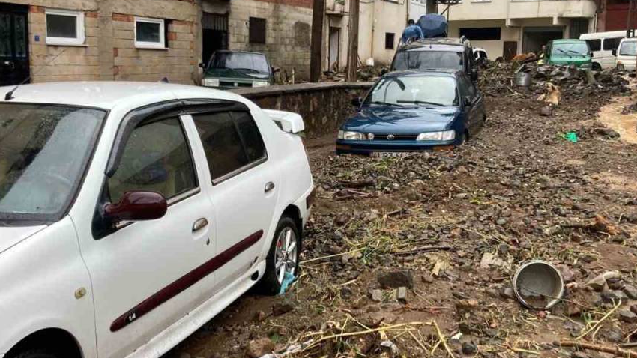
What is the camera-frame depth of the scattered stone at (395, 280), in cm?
504.3
